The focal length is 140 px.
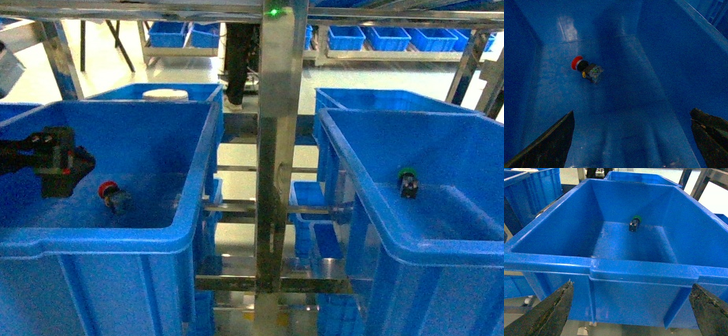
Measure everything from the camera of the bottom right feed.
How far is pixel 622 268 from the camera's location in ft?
0.511

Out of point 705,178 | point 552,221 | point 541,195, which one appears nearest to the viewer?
point 552,221

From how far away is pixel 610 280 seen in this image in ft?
0.513

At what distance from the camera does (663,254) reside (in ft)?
1.558

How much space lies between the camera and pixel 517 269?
6.35 inches

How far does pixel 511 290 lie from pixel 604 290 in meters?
0.769

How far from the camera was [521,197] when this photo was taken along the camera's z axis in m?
0.506

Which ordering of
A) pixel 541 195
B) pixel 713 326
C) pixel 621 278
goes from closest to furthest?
pixel 713 326
pixel 621 278
pixel 541 195

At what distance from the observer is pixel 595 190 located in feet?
1.816

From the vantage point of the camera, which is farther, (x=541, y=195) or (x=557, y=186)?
(x=557, y=186)

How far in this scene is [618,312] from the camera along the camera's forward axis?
0.769 ft

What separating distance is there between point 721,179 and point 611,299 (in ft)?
2.893

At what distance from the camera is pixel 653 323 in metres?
0.255

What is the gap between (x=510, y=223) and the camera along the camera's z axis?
289 mm

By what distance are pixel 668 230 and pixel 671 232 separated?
0.080 feet

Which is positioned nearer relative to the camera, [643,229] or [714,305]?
[714,305]

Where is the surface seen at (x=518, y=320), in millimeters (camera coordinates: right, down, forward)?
(-46, 30, 64)

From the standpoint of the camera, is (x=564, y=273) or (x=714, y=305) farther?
(x=564, y=273)

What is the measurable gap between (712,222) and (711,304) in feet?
0.894

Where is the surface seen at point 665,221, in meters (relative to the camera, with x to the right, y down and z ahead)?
(0.199, -0.139, 0.597)

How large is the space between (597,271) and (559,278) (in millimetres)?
63

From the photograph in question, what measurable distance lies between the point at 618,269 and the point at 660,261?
320 millimetres

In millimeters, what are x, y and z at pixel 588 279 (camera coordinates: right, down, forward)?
(-36, 31, 173)
